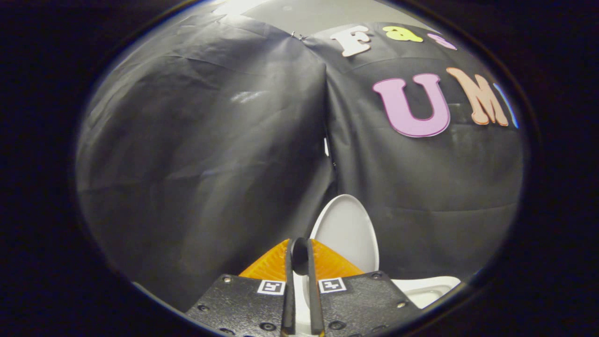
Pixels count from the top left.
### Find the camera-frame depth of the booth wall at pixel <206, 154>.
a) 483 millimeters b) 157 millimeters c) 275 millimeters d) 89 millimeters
c

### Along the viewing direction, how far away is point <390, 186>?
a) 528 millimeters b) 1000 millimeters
a

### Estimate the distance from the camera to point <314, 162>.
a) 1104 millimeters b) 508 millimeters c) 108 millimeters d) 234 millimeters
b

